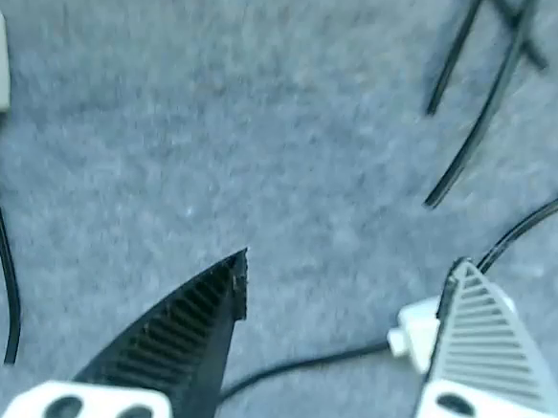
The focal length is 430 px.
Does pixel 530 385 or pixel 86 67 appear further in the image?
pixel 86 67

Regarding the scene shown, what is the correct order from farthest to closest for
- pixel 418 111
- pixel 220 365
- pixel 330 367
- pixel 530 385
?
pixel 330 367 → pixel 418 111 → pixel 220 365 → pixel 530 385

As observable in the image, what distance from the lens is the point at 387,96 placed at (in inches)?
7.69

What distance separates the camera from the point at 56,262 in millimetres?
217

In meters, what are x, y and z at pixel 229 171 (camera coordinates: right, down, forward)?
(-0.024, -0.018, 0.204)

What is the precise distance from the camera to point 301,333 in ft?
0.716

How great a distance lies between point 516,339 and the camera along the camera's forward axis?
92 millimetres

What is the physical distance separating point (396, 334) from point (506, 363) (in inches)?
5.17

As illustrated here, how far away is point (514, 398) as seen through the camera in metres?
0.077

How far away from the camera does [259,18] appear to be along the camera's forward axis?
19.3 centimetres

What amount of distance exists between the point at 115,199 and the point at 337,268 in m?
0.113

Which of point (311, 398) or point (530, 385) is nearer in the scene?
point (530, 385)

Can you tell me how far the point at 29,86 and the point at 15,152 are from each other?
0.107 ft

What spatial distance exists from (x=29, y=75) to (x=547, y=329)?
275 mm

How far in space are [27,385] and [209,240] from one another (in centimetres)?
13.3

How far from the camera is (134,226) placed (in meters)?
0.211

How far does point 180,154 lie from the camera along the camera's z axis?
204mm

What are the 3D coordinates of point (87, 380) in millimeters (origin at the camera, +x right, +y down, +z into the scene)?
(-36, 32, 80)

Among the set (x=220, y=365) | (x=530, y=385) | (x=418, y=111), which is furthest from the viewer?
(x=418, y=111)

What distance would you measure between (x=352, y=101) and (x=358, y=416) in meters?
0.159

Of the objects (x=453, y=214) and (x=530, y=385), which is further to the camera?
(x=453, y=214)

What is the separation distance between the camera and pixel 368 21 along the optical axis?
191 mm

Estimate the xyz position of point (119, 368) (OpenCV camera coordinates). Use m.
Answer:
(-0.031, 0.031, 0.085)
